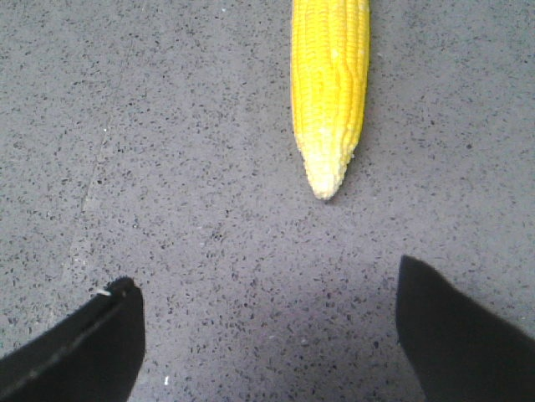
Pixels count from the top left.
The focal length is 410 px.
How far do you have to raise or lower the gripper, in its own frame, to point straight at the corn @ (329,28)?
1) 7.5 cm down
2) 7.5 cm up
2
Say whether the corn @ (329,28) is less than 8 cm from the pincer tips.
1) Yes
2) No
2
